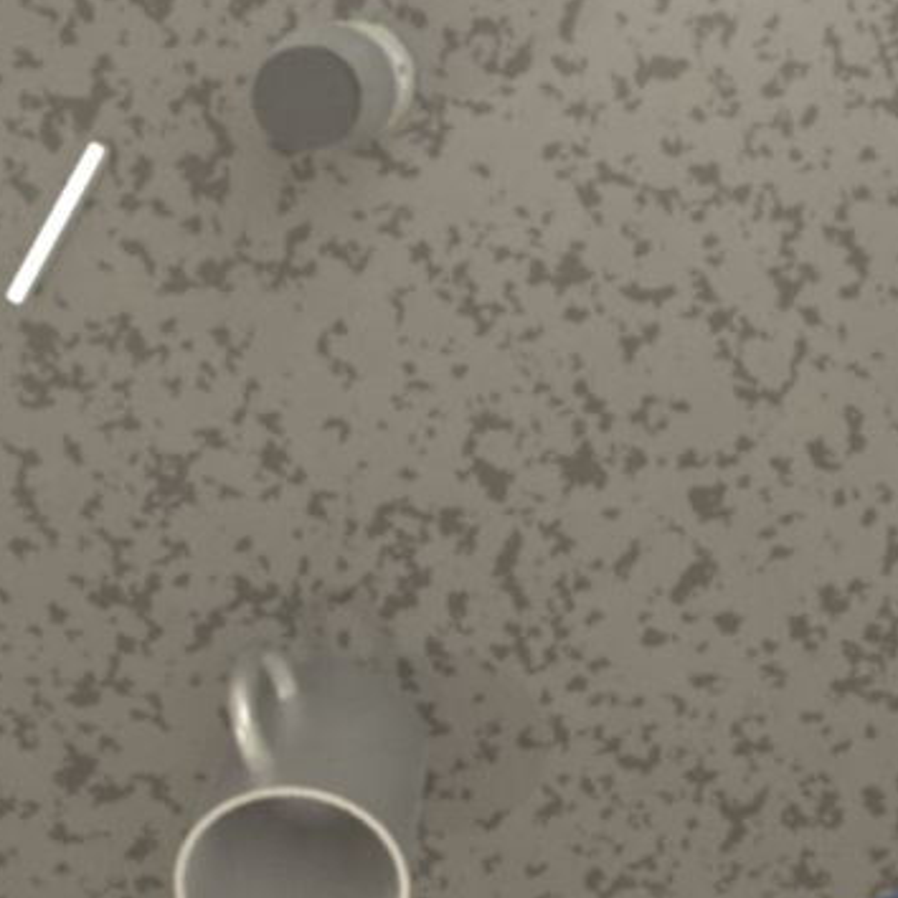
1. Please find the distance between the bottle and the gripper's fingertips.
My estimate: 253 mm.
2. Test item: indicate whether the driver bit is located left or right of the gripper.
That's left.
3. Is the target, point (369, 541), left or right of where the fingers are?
left
